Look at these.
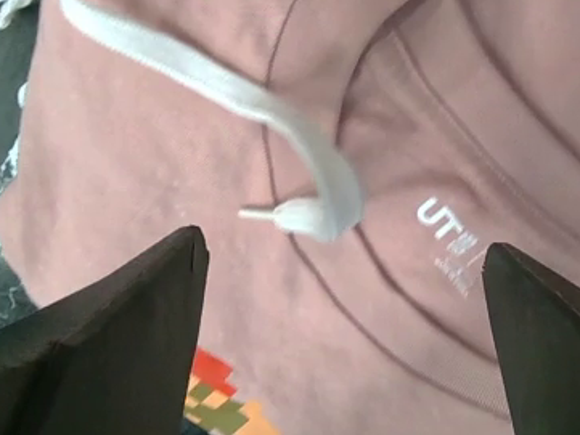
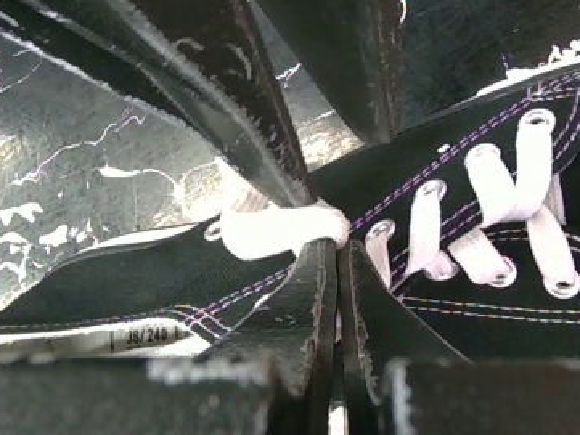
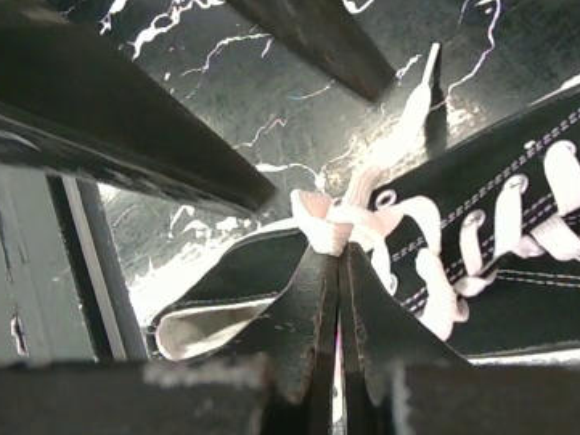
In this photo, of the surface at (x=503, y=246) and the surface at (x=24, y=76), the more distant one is the surface at (x=503, y=246).
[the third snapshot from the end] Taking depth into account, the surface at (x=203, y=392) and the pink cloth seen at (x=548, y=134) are 171mm apart.
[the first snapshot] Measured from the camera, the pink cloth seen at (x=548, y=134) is 170mm away.
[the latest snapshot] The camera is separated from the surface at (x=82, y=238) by 408mm.
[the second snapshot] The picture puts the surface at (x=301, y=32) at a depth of 131mm.
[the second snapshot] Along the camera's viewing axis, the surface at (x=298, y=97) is 234mm out.
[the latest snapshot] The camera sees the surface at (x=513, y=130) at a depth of 203mm.
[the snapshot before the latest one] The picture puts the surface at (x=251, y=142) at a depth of 113mm.
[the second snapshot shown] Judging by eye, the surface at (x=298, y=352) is 85mm from the camera.
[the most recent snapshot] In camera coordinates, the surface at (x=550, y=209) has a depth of 177mm.
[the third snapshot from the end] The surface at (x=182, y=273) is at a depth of 131mm.
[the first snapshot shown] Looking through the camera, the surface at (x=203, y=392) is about 264mm away.
